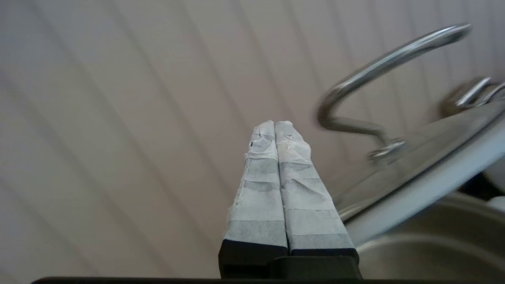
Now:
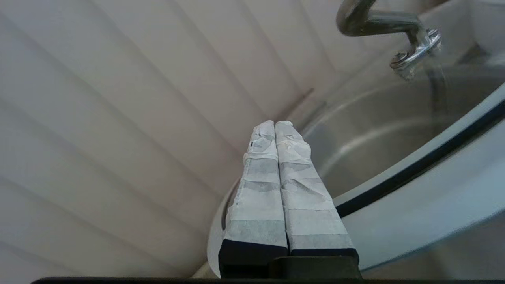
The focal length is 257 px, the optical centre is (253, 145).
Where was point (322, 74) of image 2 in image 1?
[342, 171]
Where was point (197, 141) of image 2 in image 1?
[223, 215]
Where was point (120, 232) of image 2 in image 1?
out of view
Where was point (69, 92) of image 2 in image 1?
[129, 158]
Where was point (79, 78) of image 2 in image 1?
[141, 148]
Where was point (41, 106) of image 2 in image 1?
[103, 167]
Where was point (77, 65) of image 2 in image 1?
[143, 138]
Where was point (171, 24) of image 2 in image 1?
[226, 116]
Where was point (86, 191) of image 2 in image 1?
[114, 247]
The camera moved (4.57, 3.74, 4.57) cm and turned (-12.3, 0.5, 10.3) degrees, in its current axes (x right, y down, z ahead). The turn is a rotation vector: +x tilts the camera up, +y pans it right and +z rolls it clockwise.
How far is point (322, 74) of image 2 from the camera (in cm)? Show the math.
Same point in image 1: (342, 171)
Lens distortion: small
Without the rotation = (342, 171) rotated by (12.3, -0.5, -10.3) degrees = (338, 100)
Disparity in y = 100 - 74 = 26 px
Pixels from centre = 100 - 145 = -45 px
Depth = (focal length * move down - pixels from centre * move ahead) / disparity = (257 * 3.74 - (-45) * 4.57) / 26 = (961.18 - (-205.65)) / 26 = 1166.83 / 26 = 44.9 cm
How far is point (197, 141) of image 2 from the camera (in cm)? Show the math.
Same point in image 1: (223, 215)
Lens distortion: small
Without the rotation = (223, 215) rotated by (12.3, -0.5, -10.3) degrees = (230, 163)
Disparity in x = 230 - 197 = 33 px
Pixels from centre = 230 - 253 = -23 px
Depth = (focal length * move right - pixels from centre * move ahead) / disparity = (257 * 4.57 - (-23) * 4.57) / 33 = (1174.49 - (-105.11)) / 33 = 1279.6 / 33 = 38.8 cm
